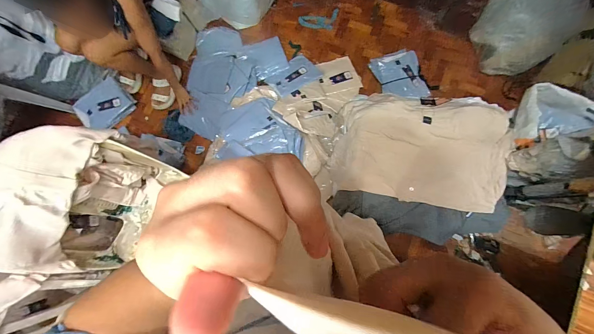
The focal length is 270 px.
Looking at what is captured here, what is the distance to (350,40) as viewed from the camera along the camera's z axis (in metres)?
1.456

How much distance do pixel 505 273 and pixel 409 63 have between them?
107.6 cm

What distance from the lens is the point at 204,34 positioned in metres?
1.420

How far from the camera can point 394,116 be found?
0.785m

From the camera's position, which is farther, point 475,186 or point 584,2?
point 584,2

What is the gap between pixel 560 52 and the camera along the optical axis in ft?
3.926

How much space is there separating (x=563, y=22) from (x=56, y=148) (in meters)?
1.858

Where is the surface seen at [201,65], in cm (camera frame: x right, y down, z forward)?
(-48.6, -51.8, 138.5)

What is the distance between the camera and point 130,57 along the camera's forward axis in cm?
110.2

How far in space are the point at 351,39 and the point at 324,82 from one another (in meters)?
0.308

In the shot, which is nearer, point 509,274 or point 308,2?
point 509,274

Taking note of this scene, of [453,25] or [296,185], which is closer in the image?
[296,185]

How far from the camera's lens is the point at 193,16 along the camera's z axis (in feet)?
4.384

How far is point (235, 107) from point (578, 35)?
1.525 metres

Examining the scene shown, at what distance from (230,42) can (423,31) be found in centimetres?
100.4

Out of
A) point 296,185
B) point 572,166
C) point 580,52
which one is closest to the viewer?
point 296,185

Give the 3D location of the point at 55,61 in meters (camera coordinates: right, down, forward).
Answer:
(-1.129, -0.495, 1.267)

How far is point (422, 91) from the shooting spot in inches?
52.09

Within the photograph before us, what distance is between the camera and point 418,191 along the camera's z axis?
31.61 inches

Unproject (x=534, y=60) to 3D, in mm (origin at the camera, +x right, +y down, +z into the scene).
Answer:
(1105, -498, 1259)

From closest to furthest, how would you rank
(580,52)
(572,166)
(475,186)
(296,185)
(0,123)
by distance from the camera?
(296,185)
(572,166)
(475,186)
(0,123)
(580,52)

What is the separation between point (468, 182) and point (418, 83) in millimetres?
705

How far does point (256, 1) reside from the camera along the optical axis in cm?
136.3
